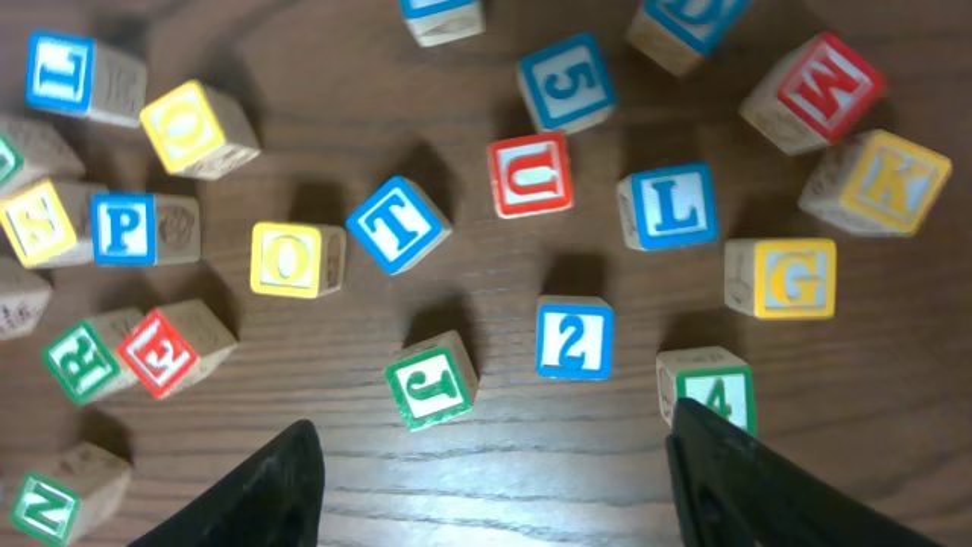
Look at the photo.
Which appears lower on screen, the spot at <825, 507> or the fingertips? the spot at <825, 507>
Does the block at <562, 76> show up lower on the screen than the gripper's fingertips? no
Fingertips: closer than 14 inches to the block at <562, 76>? yes
